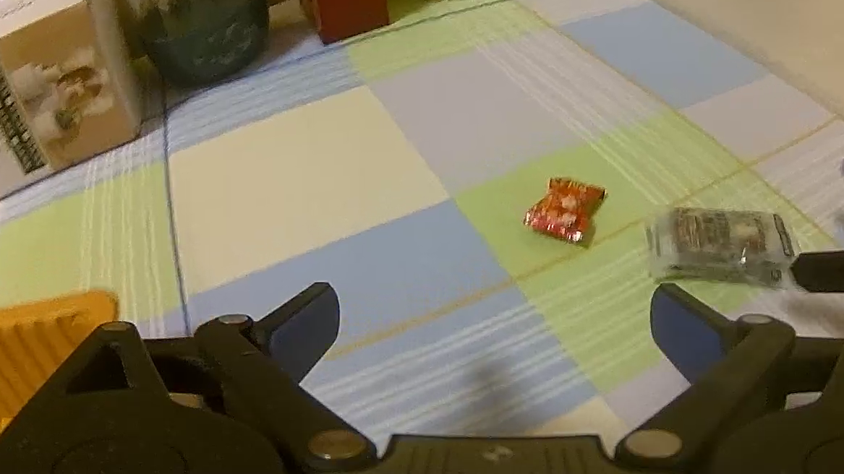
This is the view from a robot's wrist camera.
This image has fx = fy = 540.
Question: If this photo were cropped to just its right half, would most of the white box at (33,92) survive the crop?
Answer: No

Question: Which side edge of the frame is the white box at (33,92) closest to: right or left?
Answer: Left

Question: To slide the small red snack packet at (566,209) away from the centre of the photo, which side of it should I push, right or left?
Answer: Left

